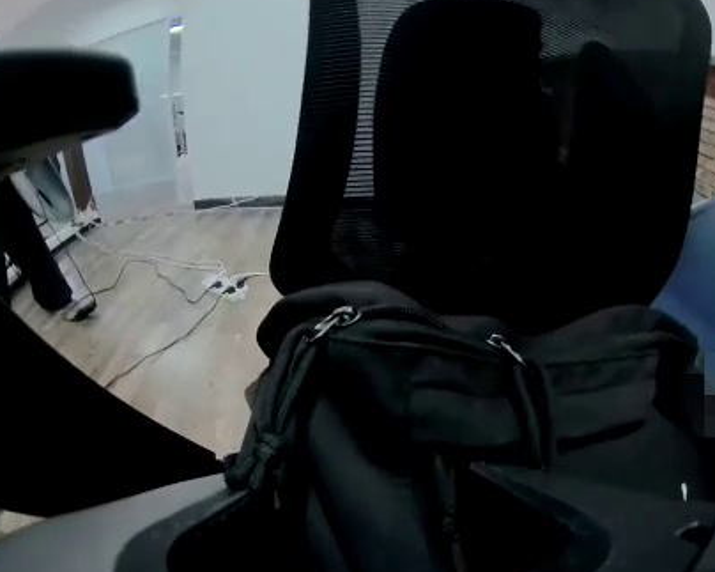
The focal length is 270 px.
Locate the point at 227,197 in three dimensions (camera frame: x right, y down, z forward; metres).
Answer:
(-1.029, -0.731, 2.055)

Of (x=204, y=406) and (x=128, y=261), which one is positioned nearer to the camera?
(x=204, y=406)

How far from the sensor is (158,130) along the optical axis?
301.9 centimetres

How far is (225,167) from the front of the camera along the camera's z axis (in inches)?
76.46

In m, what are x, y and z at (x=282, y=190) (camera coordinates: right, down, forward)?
(-0.581, -0.754, 2.068)

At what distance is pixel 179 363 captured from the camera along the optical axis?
768 millimetres

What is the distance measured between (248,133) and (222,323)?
5.182ft

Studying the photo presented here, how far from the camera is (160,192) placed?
2.77 metres

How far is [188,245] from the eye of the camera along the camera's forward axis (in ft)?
4.92

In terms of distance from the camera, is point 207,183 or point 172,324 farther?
point 207,183

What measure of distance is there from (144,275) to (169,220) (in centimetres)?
90.9

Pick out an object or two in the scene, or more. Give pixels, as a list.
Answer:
- chair [514,84]

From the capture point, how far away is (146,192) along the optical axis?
286.7 centimetres

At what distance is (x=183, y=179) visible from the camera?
209.5cm

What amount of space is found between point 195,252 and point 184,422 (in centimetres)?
107.4

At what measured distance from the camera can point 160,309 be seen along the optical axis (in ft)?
3.26

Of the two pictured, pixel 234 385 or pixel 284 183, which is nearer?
pixel 234 385

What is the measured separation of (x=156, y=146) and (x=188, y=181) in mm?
1987
